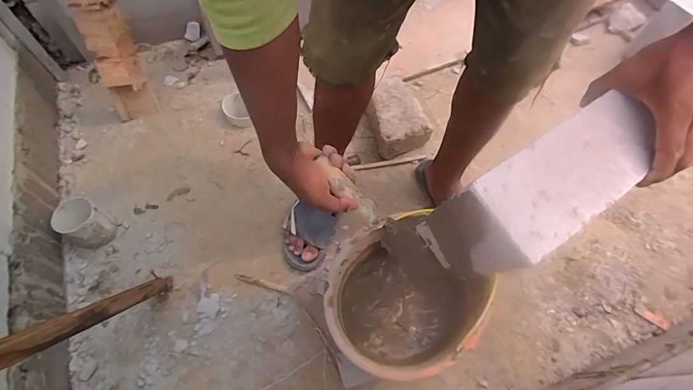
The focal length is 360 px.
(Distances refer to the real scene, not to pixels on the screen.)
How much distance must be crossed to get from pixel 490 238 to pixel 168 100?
1108 millimetres

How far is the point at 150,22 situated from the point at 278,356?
113.8 centimetres

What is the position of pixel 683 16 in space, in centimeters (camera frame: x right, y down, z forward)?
(111.2, -59.0, 120.2)

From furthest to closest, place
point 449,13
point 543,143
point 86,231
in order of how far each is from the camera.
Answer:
point 449,13 → point 86,231 → point 543,143

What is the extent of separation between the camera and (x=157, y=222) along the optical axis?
0.94 meters

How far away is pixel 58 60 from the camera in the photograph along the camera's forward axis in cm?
118.5

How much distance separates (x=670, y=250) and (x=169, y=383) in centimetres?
127.9

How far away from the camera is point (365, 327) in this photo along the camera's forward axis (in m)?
0.75

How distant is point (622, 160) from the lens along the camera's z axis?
1.301 feet

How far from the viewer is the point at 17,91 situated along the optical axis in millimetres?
936

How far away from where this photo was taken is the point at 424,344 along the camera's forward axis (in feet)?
2.42

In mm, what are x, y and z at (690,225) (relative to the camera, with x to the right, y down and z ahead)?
(955, 84, 1009)

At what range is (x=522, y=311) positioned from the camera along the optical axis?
908 mm

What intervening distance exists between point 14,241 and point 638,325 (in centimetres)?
139.5

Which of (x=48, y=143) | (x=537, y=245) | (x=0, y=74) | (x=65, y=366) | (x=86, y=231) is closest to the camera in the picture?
(x=537, y=245)

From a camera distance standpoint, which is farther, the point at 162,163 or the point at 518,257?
the point at 162,163

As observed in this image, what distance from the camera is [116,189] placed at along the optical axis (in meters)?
0.99

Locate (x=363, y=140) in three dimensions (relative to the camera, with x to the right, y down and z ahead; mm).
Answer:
(52, -169, 1126)

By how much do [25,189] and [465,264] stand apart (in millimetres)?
942

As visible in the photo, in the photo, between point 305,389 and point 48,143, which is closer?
point 305,389

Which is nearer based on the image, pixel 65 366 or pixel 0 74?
pixel 65 366

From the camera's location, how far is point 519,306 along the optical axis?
3.016 ft

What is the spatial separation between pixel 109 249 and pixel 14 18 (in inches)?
30.03
